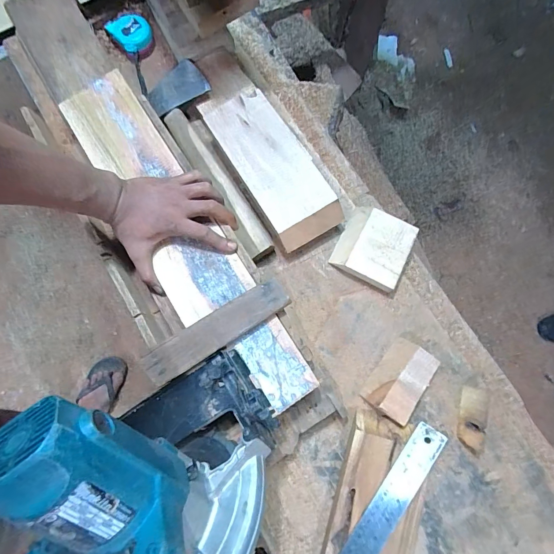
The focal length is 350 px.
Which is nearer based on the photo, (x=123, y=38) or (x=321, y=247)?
(x=321, y=247)

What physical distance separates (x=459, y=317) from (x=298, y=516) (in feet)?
1.23

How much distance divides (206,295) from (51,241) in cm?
107.1

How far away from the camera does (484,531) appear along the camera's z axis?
0.46 metres

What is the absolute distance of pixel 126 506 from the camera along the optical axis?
0.893 ft

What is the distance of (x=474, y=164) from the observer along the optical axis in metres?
1.53

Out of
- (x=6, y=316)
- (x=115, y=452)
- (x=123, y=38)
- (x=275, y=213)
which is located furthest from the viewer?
(x=6, y=316)

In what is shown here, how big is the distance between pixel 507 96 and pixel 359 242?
1628mm

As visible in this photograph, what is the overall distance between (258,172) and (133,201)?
7.52 inches

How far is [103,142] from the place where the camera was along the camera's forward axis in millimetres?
521

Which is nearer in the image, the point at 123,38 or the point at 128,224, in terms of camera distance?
the point at 128,224

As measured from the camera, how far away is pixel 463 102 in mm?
1606

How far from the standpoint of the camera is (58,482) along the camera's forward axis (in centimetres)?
23.7

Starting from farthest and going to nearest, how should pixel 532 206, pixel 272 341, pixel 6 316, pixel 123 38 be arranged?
1. pixel 532 206
2. pixel 6 316
3. pixel 123 38
4. pixel 272 341

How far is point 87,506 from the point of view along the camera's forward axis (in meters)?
0.25

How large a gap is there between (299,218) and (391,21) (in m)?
1.75

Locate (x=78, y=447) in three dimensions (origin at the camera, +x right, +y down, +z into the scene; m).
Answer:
(-0.142, 0.121, 0.249)

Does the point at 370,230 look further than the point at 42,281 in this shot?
No

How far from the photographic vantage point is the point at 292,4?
2.979 ft

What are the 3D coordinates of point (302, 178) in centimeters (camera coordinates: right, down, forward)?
(3.9, -15.1, 53.5)

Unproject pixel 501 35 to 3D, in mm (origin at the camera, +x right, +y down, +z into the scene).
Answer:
(1070, -1151, 1663)

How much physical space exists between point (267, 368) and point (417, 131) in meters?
1.53

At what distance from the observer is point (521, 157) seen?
1.54 meters
